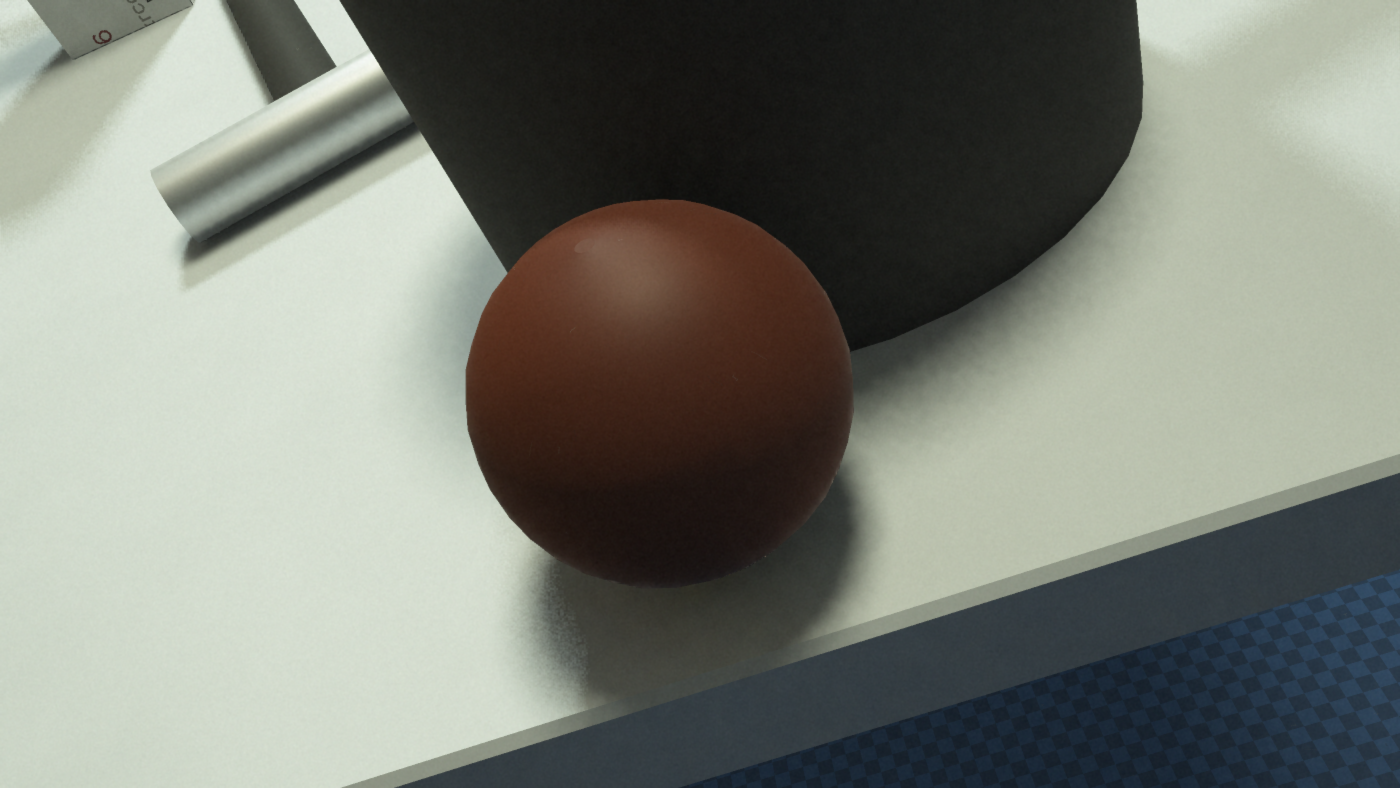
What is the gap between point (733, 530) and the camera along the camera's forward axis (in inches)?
7.44

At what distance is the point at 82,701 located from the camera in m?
0.258

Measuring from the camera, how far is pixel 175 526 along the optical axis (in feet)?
0.956

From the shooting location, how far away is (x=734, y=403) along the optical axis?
0.181 metres

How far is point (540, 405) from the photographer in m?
0.183

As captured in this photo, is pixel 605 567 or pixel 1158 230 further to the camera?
pixel 1158 230

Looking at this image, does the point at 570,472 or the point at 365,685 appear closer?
the point at 570,472

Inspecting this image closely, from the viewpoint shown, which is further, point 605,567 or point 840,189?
point 840,189

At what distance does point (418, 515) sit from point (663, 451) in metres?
0.102

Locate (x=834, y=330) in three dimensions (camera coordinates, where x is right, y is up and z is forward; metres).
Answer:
(0.022, 0.010, 0.199)

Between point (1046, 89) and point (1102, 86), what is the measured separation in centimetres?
2.2

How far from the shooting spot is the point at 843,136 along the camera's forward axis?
0.219 m

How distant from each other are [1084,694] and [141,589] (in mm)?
969

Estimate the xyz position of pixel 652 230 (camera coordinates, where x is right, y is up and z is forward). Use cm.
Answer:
(-0.7, 2.6, 19.0)

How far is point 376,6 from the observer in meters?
0.226

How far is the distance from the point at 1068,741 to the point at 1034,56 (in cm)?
95.4

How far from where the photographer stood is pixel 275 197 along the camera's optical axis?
1.295 feet

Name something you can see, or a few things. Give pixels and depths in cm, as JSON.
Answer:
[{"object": "hammer", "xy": [284, 130], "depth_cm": 38.4}]
